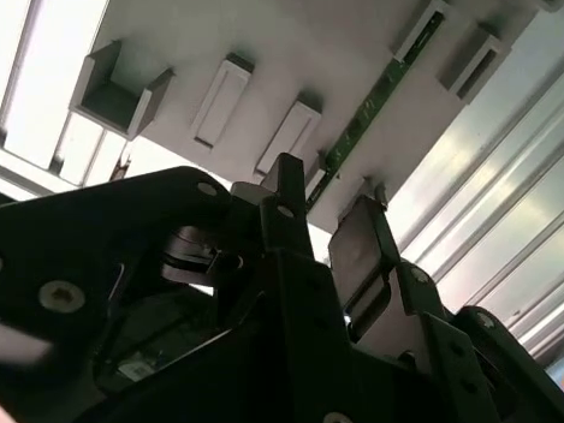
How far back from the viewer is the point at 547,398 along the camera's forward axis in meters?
0.100

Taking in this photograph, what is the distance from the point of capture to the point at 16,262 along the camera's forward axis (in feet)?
0.237

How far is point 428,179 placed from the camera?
12.53 inches

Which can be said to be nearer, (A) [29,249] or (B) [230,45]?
(A) [29,249]

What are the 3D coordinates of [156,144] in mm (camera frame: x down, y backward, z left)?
(-44, -315, 82)

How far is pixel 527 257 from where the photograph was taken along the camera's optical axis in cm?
34.4

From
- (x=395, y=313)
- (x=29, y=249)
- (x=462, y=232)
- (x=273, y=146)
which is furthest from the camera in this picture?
(x=462, y=232)

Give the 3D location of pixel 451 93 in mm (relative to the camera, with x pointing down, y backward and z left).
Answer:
(-65, -260, -93)

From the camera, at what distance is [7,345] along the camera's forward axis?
0.212 feet

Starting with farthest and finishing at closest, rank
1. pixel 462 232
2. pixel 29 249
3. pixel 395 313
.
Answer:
pixel 462 232 → pixel 395 313 → pixel 29 249

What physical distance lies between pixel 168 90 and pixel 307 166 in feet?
0.319

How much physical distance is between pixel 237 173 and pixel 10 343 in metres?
0.255

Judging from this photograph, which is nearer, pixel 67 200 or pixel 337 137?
pixel 67 200

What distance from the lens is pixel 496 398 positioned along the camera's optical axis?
0.105m

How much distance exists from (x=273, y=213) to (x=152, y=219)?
0.033 m

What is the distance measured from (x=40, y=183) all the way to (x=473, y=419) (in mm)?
338

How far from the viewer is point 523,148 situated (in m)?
0.303

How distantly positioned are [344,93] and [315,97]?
0.017 m

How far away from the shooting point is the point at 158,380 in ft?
0.225

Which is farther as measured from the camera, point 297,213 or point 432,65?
point 432,65

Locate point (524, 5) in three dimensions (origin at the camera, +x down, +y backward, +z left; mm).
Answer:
(-112, -256, -132)

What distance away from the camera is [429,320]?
0.331 feet

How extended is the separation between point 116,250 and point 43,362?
0.025 metres
